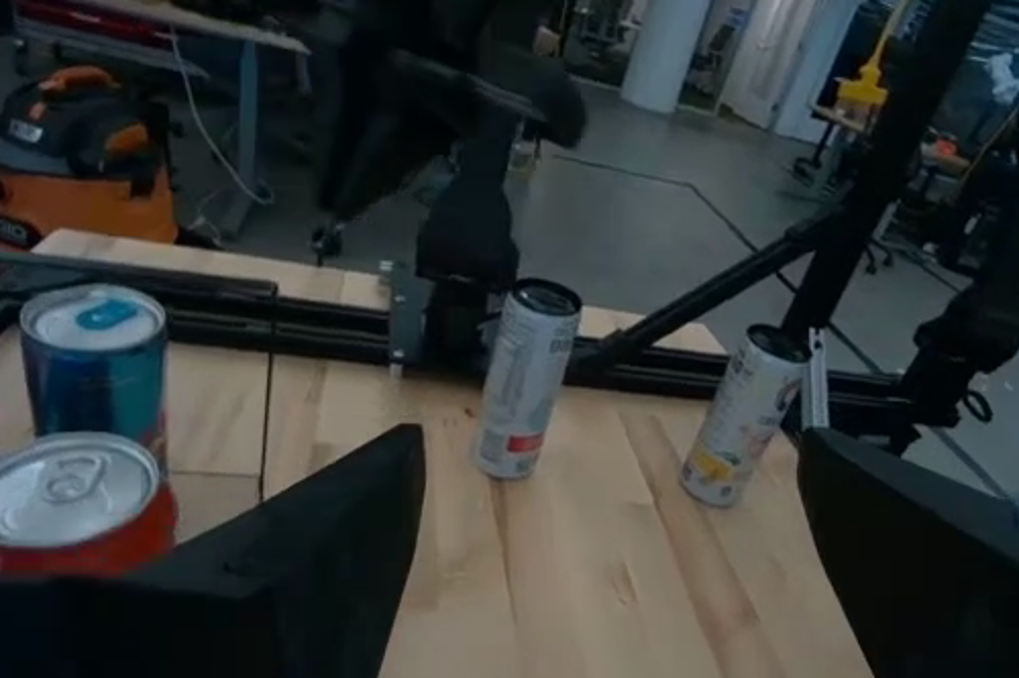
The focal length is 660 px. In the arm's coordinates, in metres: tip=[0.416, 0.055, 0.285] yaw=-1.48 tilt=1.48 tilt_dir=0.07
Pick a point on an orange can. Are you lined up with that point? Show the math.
Orange can: at (68, 512)
Where the gripper would land if lowered vertically: below the image
Offset right in the image ≈ -0.153 m
Offset up in the image ≈ 0.080 m
Image right, in the arm's axes = (cos(yaw), sin(yaw)) = (cos(-1.48), sin(-1.48)) = (0.091, -0.996)
Image up, in the arm's axes = (-sin(yaw), cos(yaw)) = (0.996, 0.091)
Move = offset right × image right + offset up × image up = -0.153 × (0.091, -0.996) + 0.080 × (0.996, 0.091) = (0.066, 0.160) m
Goal = tip + move = (0.416, 0.055) + (0.066, 0.160) = (0.482, 0.215) m
Length of the move = √(0.066² + 0.160²) = 0.173 m
Lined up (within 0.02 m)? 0.173 ≥ 0.02, so no
